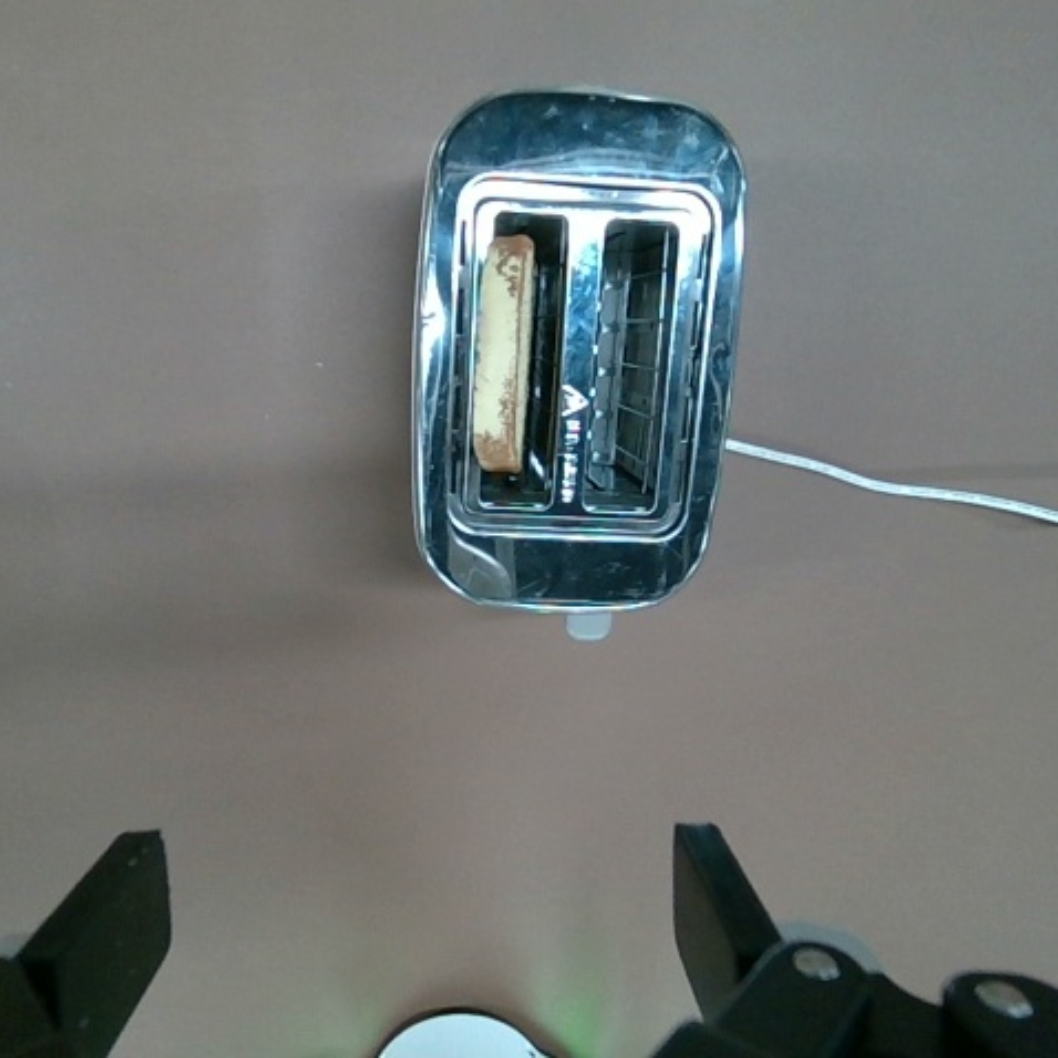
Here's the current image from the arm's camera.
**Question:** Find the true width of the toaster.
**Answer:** 15.6 centimeters.

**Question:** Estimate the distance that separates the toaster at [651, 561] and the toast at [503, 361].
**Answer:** 12.3 centimeters.

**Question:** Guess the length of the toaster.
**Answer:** 24.7 centimeters.

